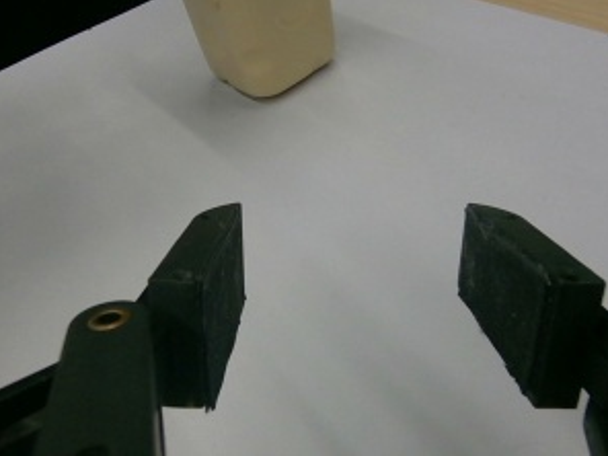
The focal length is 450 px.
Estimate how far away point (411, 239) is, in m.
0.221
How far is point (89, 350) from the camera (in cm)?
6.2
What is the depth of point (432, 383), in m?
0.175
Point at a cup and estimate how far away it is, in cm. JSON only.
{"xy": [259, 17], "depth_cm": 27.1}
